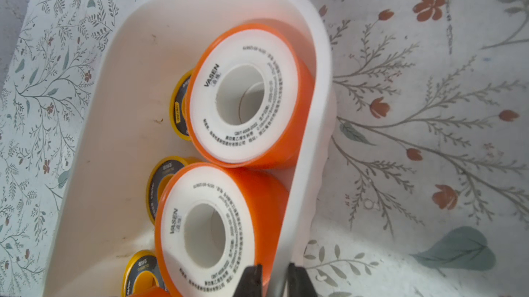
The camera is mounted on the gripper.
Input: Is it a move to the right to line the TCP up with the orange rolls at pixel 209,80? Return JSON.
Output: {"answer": false}
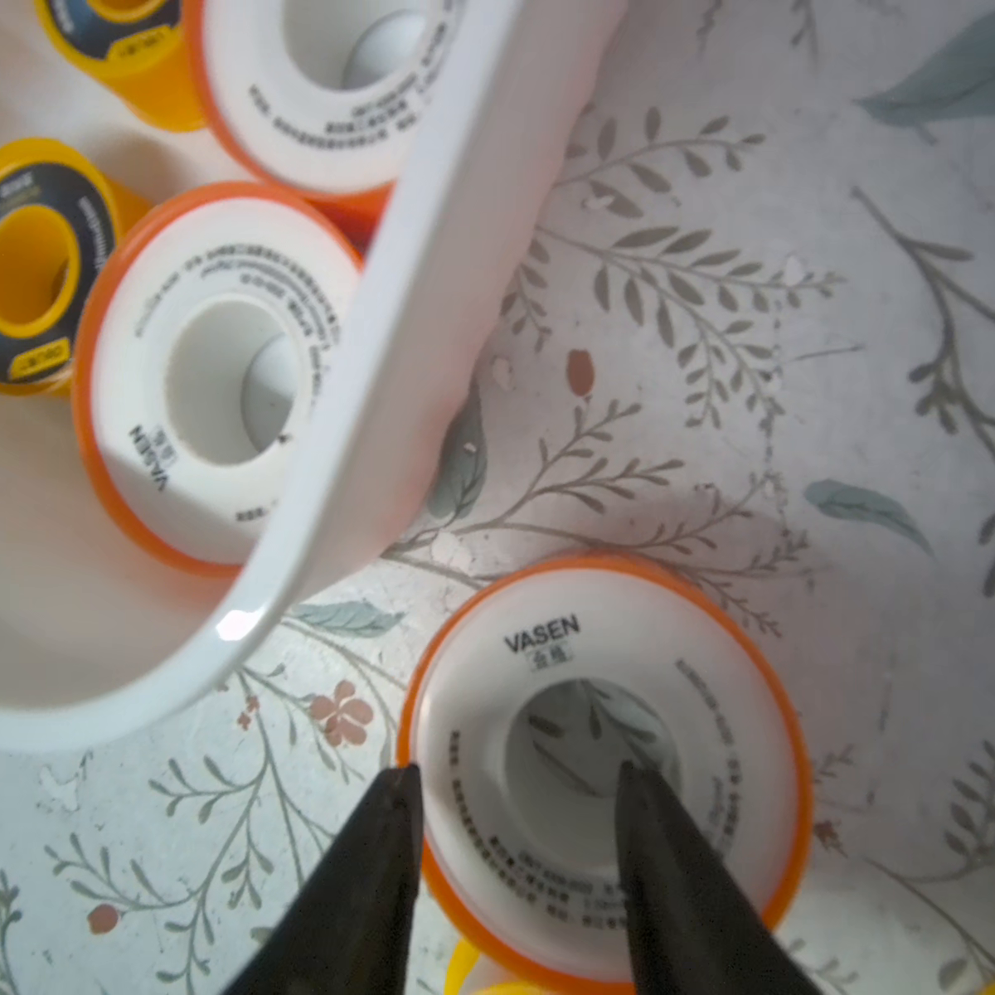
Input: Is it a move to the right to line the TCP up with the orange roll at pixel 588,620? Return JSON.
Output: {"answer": true}
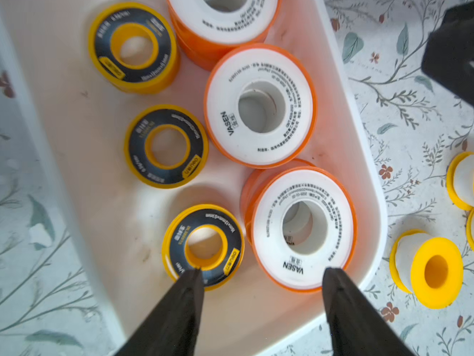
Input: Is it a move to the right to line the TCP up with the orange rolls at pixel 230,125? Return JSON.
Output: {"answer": false}
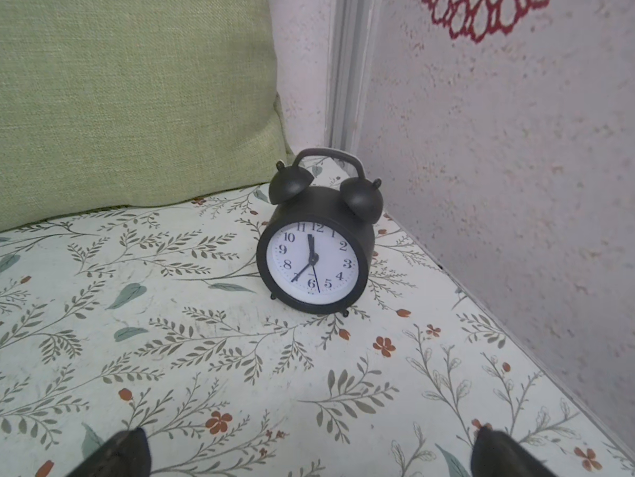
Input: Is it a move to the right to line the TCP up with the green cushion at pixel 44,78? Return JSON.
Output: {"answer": false}
